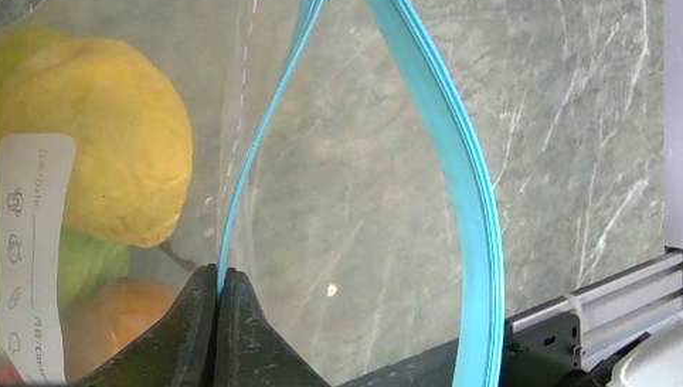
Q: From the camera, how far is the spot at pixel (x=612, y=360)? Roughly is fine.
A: 448 millimeters
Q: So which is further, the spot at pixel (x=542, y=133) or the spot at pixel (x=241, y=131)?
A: the spot at pixel (x=542, y=133)
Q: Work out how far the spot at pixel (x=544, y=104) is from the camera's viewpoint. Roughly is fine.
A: 561 millimeters
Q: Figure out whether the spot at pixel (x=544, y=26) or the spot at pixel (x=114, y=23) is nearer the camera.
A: the spot at pixel (x=114, y=23)
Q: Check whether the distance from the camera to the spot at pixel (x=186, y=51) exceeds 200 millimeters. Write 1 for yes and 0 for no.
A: 1
